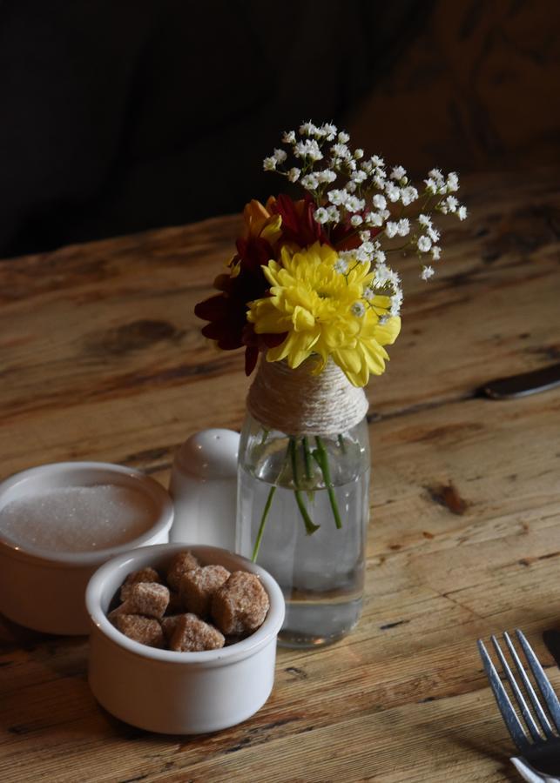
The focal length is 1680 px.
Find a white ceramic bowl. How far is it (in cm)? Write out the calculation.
Position in the image: (172, 672)
Edge pixels: (92, 629), (272, 686)
Span in pixels = √((272 - 92)² + (686 - 629)²) = 189 px
Actual span ≈ 7.7 cm
Depth = focal length · actual span / span in pixels = 1680 · 7.7 / 189 = 68.4 cm
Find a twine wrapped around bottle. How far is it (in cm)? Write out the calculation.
Position in the image: (305, 399)
Edge pixels: (249, 391), (367, 407)
Span in pixels = √((367 - 249)² + (407 - 391)²) = 119 px
Actual span ≈ 5.1 cm
Depth = focal length · actual span / span in pixels = 1680 · 5.1 / 119 = 72.0 cm
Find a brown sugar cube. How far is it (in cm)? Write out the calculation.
Position in the image: (239, 604)
Edge pixels: (226, 634), (253, 573)
Span in pixels = √((253 - 226)² + (634 - 573)²) = 67 px
Actual span ≈ 2.7 cm
Depth = focal length · actual span / span in pixels = 1680 · 2.7 / 67 = 67.7 cm
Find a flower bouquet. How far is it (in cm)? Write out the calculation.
Position in the image: (317, 357)
Edge pixels: (291, 639), (334, 126)
Span in pixels = √((334 - 291)² + (639 - 126)²) = 515 px
Actual span ≈ 21.3 cm
Depth = focal length · actual span / span in pixels = 1680 · 21.3 / 515 = 69.5 cm
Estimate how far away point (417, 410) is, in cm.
95.2
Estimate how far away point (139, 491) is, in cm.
79.0
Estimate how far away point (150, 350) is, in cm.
101.3
